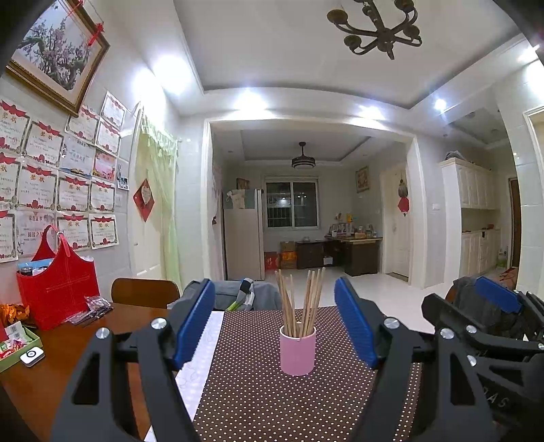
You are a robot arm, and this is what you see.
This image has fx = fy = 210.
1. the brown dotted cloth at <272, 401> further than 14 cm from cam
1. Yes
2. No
1. Yes
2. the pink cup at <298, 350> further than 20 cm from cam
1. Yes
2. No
1. Yes
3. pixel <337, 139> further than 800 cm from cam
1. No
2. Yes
1. No
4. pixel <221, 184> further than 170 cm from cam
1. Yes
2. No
1. Yes
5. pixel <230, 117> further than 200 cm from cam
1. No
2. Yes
2. Yes
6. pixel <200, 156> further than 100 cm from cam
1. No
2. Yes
2. Yes
